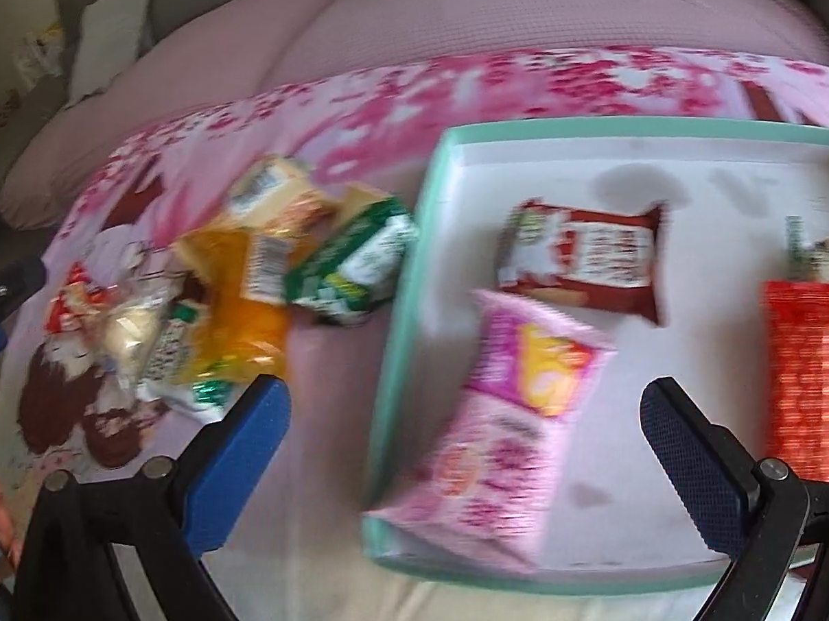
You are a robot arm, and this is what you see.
If a portrait-mode effect kept the foreground crisp and blurred the background, which of the green packet at 349,273 or the pink packet at 479,500 would end up sharper?
[A] the green packet
[B] the pink packet
=> [B]
Approaching the pink packet at 479,500 to sweep it apart from the green packet at 349,273: come at it from the right or left, in camera terms?
[A] left
[B] right
=> [A]
If someone wrongly assumed the green packet at 349,273 and the pink packet at 479,500 were equally far from the camera, would they underestimate or overestimate how big the pink packet at 479,500 is compared with the green packet at 349,273?
[A] underestimate
[B] overestimate
=> [B]
If the items were numbered upward starting from the bottom of the picture, which of the pink packet at 479,500 or the green packet at 349,273 gets the smaller number?
[A] the green packet
[B] the pink packet
=> [B]
A curtain drawn sideways across the camera's view hides the green packet at 349,273 sooner than the pink packet at 479,500. Was it drawn from the right or left?
[A] right
[B] left
=> [B]
